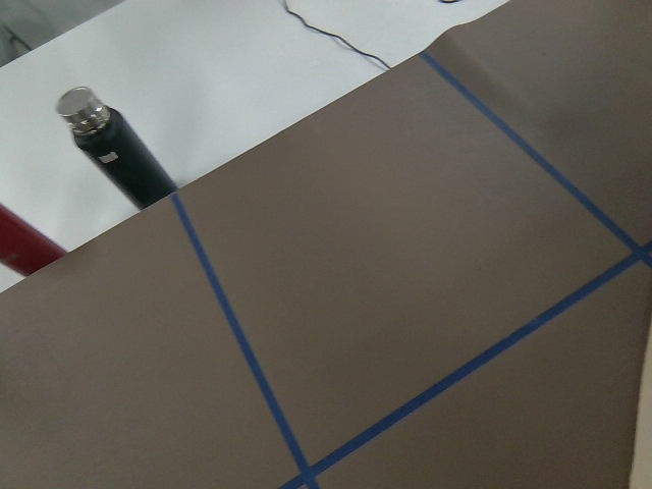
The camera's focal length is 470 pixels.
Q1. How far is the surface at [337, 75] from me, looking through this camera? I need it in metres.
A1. 0.752 metres

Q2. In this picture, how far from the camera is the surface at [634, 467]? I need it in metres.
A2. 0.368 metres

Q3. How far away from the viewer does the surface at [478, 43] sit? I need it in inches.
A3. 23.4 inches

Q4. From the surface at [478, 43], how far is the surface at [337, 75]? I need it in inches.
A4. 9.2 inches

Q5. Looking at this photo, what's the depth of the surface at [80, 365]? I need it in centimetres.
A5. 48.8 centimetres

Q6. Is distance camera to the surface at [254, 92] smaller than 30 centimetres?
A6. no

